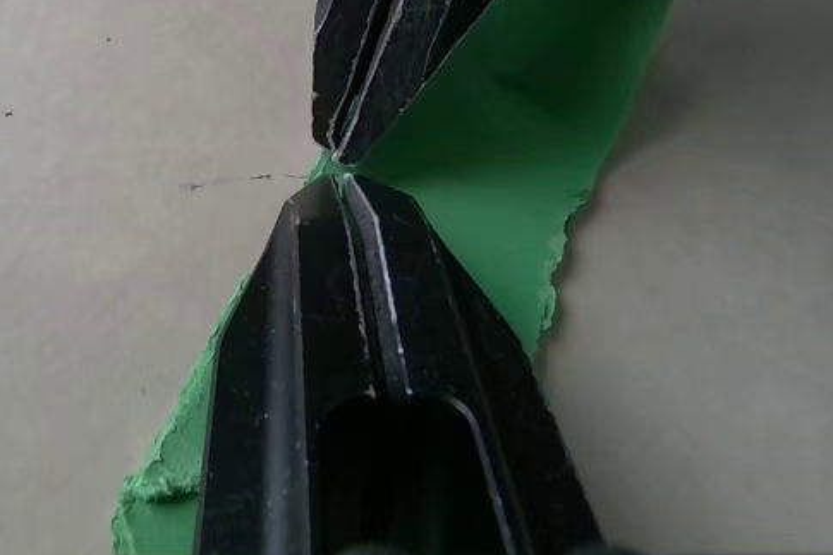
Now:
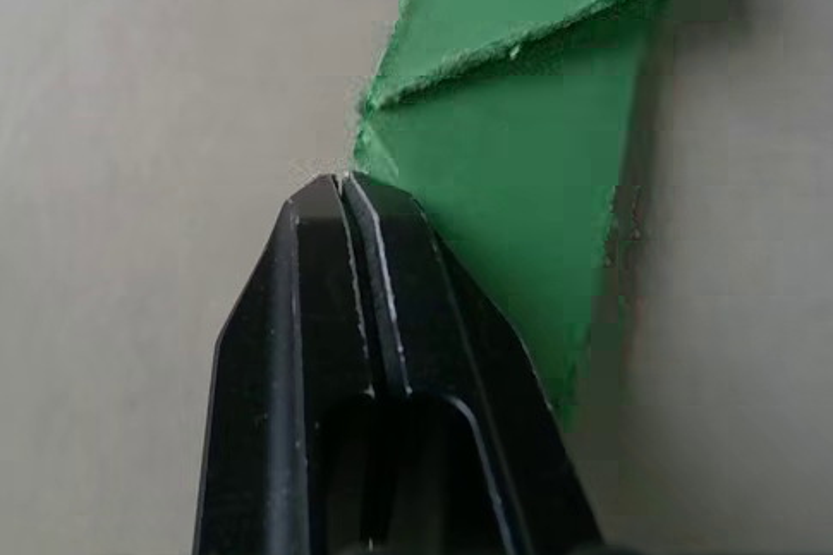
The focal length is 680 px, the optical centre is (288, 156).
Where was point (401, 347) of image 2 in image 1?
on the gripper
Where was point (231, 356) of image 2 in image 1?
on the gripper
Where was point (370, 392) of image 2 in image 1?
on the gripper
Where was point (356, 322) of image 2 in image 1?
on the gripper
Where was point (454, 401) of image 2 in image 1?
on the gripper
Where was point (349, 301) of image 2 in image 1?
on the gripper
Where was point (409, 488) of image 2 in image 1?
on the gripper
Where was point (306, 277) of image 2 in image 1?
on the gripper
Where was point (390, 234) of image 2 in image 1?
on the gripper
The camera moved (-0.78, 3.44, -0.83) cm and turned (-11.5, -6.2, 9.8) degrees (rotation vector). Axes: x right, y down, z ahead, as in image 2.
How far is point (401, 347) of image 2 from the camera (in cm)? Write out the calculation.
In image 1: it moves with the camera, so can't triangulate
Depth: about 6.2 cm
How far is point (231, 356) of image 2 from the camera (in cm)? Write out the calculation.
In image 1: it moves with the camera, so can't triangulate
Depth: about 6.5 cm
